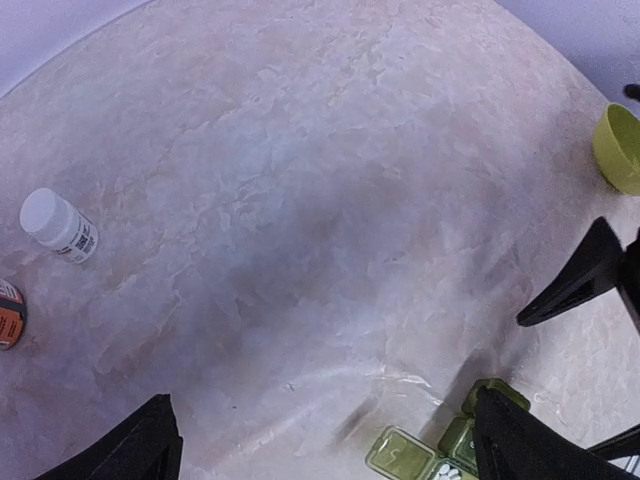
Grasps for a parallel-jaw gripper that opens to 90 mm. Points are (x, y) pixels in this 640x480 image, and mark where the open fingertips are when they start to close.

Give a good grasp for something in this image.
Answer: [[41, 263], [85, 195]]

